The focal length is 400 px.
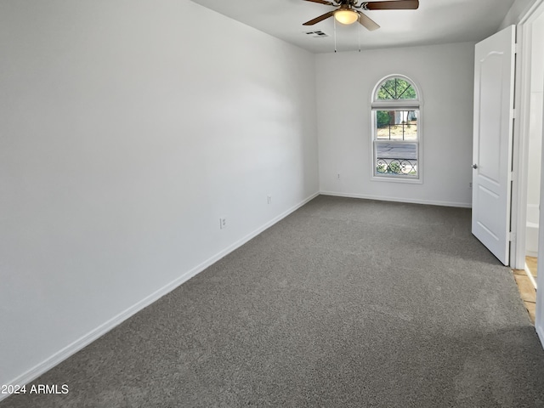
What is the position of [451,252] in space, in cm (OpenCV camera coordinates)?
(186, 51, 414)

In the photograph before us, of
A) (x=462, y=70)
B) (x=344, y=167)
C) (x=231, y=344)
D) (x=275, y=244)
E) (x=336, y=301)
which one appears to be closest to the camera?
(x=231, y=344)

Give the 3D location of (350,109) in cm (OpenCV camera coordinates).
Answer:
(129, -155, 655)

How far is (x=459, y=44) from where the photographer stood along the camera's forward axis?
18.5ft

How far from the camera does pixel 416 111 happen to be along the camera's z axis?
6.20m

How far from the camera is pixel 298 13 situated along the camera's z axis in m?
3.92

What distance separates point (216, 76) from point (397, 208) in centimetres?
348

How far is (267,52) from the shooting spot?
4.99 meters

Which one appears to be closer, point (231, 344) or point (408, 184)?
point (231, 344)

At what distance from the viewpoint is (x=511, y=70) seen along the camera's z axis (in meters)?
3.49

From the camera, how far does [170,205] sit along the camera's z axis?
11.4ft

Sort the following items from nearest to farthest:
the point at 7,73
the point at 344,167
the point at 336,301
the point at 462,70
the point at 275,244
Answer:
the point at 7,73
the point at 336,301
the point at 275,244
the point at 462,70
the point at 344,167

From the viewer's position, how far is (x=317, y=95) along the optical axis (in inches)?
265

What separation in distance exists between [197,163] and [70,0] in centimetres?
166

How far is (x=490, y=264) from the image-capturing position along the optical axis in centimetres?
379

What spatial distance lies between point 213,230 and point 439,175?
3.86m

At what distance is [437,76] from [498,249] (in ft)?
10.1

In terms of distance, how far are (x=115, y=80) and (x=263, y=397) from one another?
2.31 m

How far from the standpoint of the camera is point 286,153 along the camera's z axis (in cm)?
573

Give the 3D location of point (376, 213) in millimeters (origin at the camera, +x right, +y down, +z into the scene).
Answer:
(1518, 141, 5785)

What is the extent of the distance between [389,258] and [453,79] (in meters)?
3.25

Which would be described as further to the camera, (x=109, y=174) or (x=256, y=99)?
(x=256, y=99)

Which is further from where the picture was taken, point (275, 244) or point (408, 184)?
point (408, 184)
